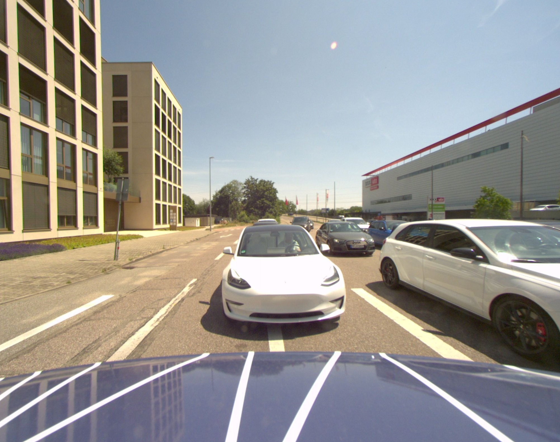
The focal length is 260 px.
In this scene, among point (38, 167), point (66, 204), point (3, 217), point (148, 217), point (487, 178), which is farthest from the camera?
point (487, 178)

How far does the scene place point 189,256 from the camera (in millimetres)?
12092

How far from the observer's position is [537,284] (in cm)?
305

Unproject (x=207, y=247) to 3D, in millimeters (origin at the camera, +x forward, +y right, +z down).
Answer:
(15803, -4774, 1716)

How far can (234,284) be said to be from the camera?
12.0 ft

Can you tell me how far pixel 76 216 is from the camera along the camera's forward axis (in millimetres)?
18235

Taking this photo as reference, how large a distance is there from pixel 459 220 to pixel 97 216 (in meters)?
94.0

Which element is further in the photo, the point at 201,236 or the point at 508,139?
the point at 508,139

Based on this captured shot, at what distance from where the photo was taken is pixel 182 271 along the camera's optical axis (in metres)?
8.49

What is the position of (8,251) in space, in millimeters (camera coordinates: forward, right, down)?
(10456, -12661, 1438)

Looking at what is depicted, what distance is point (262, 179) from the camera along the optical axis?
7955 centimetres

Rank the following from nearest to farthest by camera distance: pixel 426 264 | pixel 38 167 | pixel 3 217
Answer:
pixel 426 264 < pixel 3 217 < pixel 38 167

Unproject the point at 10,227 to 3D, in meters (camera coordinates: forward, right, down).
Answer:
(12.89, -15.49, 0.38)

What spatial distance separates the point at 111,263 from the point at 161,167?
98.5 ft

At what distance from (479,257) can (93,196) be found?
2532 centimetres

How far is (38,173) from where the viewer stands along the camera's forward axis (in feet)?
50.0

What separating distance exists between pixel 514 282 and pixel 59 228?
22.9m

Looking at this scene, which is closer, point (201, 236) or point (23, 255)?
point (23, 255)

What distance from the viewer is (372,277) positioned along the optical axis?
7.28m

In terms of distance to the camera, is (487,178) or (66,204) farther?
(487,178)

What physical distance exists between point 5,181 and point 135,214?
68.4ft

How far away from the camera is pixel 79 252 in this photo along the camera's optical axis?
12.5 meters

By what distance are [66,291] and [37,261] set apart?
5.67 m
